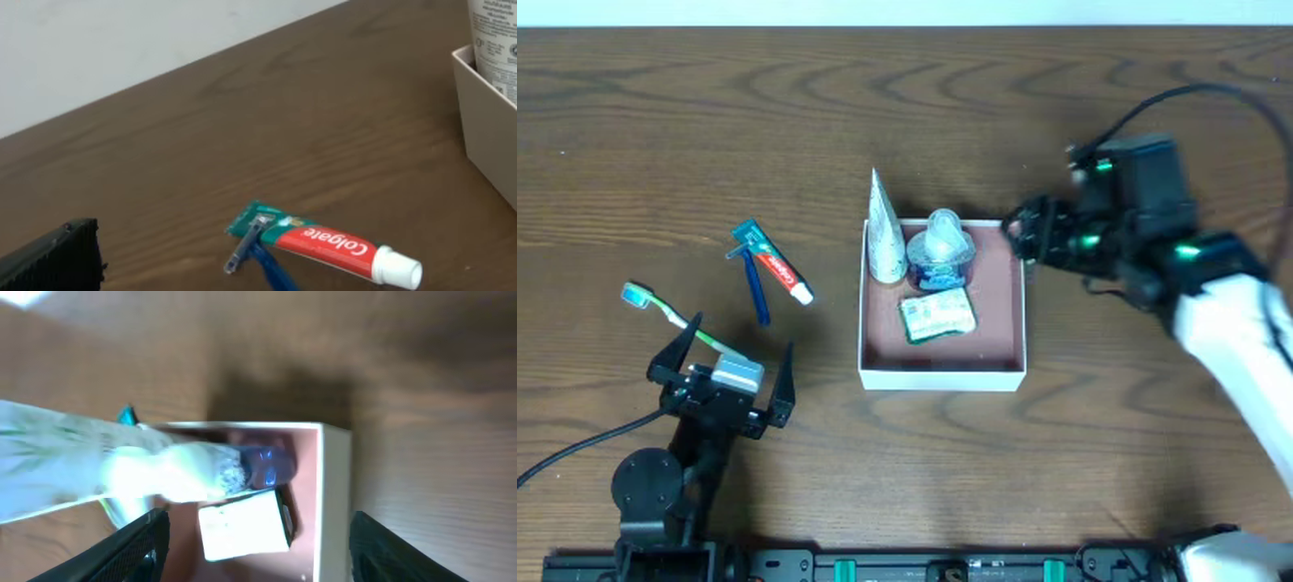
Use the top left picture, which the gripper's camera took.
Query: Is the gripper currently to the right of the toothpaste at column 333, row 243, so that it must move left? Return a boolean.
Result: false
Query: Measured only along the gripper's pointing direction, how far away from the fingertips is the toothpaste at column 333, row 243?
Result: Something like 0.132 metres.
Query: vertical gripper-frame offset to the toothpaste at column 333, row 243?
Result: The toothpaste at column 333, row 243 is 0.140 metres down.
